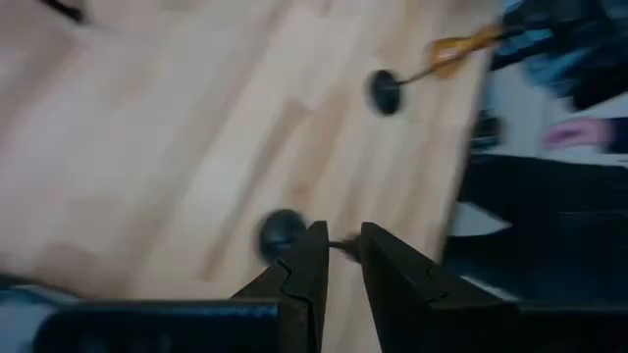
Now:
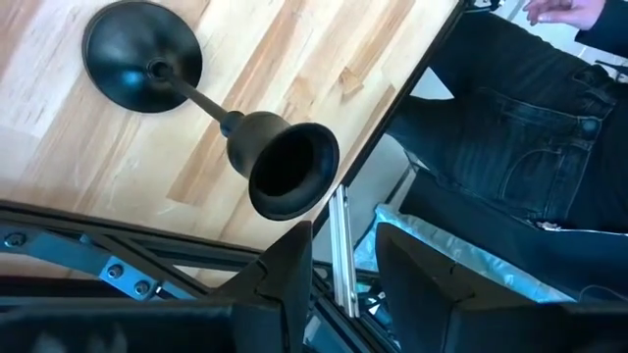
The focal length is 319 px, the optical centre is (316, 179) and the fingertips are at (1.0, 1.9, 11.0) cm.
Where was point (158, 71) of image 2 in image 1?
[292, 243]
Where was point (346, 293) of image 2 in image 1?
out of view
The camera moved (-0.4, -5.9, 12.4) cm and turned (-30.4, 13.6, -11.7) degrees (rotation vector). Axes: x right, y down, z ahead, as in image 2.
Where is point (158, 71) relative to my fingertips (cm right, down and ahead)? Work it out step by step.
Same point in image 1: (292, 243)
Lens distortion: small
With the camera's turn undone = (292, 243) rotated by (30.4, -13.6, 11.7) degrees = (214, 52)
Parallax in x = 214 - 158 = 56 px
Pixels from centre = 214 - 316 = -102 px
Depth = (focal length · move right - pixels from centre · move ahead) / parallax = (319 · (-0.4) - (-102) · 12.4) / 56 = (-127.6 - (-1264.8)) / 56 = 1137.2 / 56 = 20.3 cm
Right of the camera ≈ -10.2 cm
Down from the camera ≈ -7.0 cm
Offset = (right, down, depth) - fingertips = (-10.2, -7.0, 20.3) - (1.0, 1.9, 11.0) = (-11.2, -8.9, 9.3) cm
If I closed now, would that point be between the fingertips? no
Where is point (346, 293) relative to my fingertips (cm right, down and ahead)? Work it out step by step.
Same point in image 1: out of view, so can't triangulate
Depth ≈ 35.0 cm
Right of the camera = (x - centre x) · depth / focal length = (346 - 316) · 35.0 / 319 = 3.3 cm
Down from the camera = (y - centre y) · depth / focal length = (293 - 179) · 35.0 / 319 = 12.5 cm
Offset = (right, down, depth) - fingertips = (3.3, 12.5, 35.0) - (1.0, 1.9, 11.0) = (2.3, 10.6, 24.0) cm
If I closed now, would that point be between the fingertips? no
